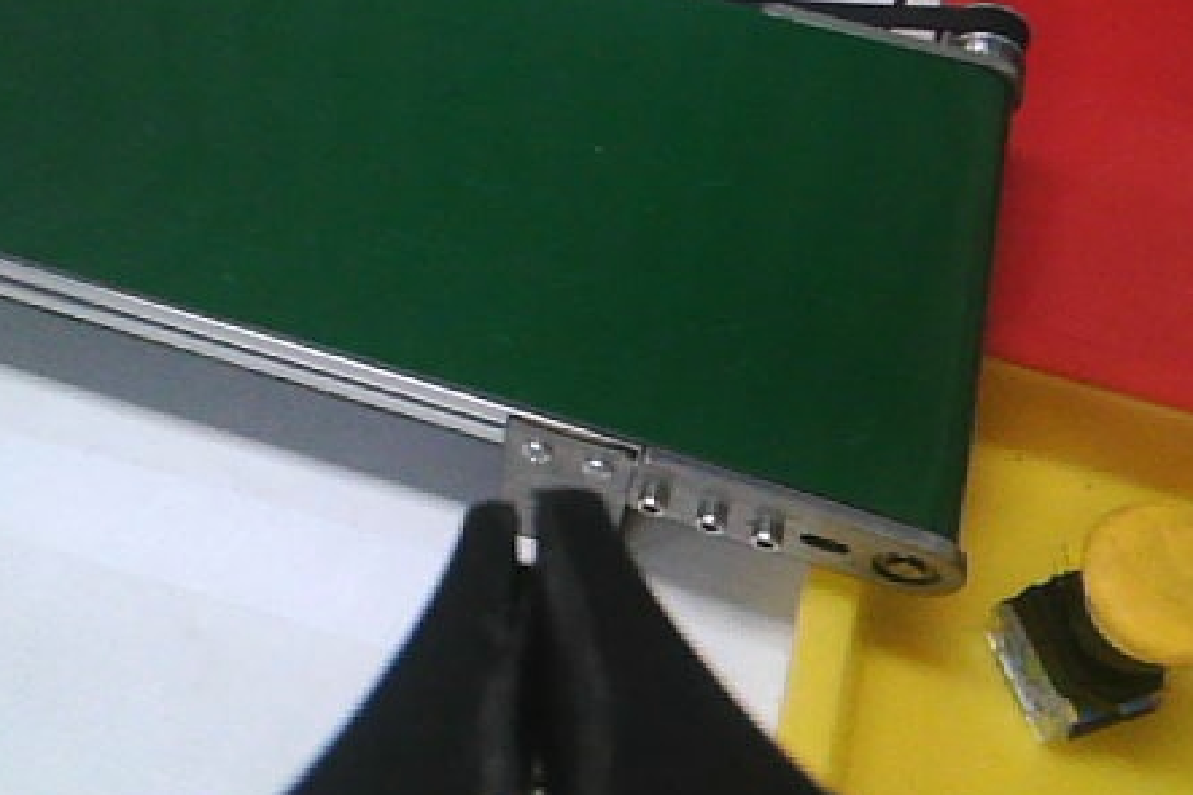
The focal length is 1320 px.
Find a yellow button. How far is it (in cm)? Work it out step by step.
Position in the image: (1167, 583)
Edges: (1161, 502), (1174, 665)
Size in pixels = √((1174 − 1161)² + (665 − 502)²) = 164 px
Actual size ≈ 3.7 cm
Depth = focal length × actual size ÷ size in pixels = 1320 × 3.7 ÷ 164 = 29.8 cm
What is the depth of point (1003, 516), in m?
0.390
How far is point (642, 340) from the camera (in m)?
0.337
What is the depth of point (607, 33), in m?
0.392
